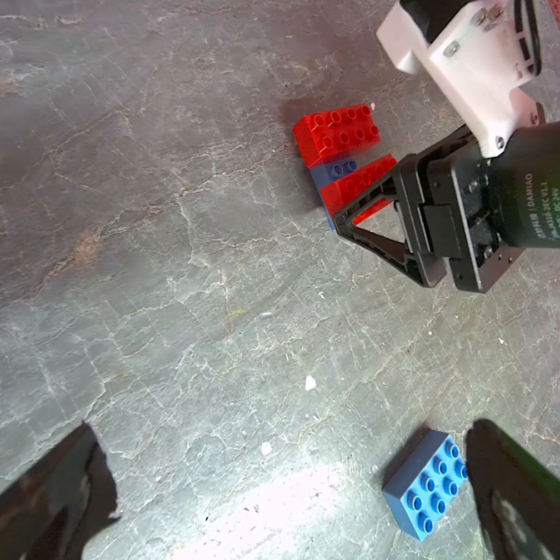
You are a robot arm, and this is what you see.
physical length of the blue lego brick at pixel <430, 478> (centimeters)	6.7
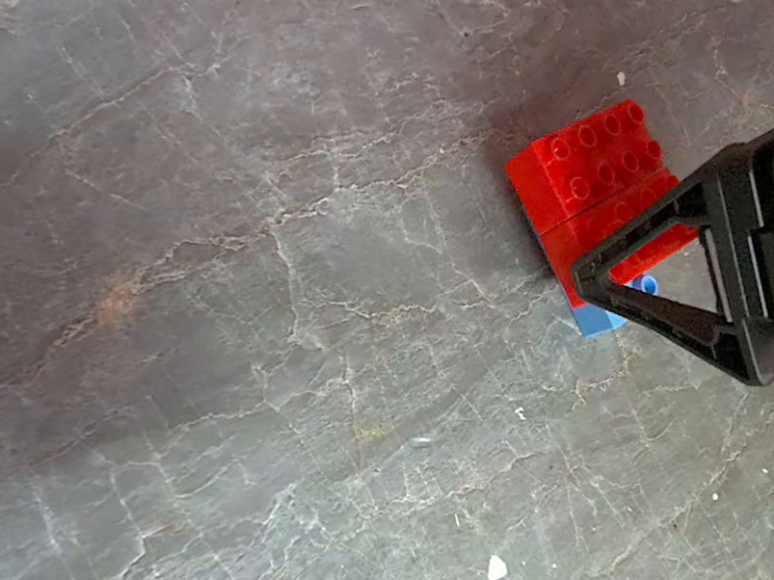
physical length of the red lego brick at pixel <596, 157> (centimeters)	6.3
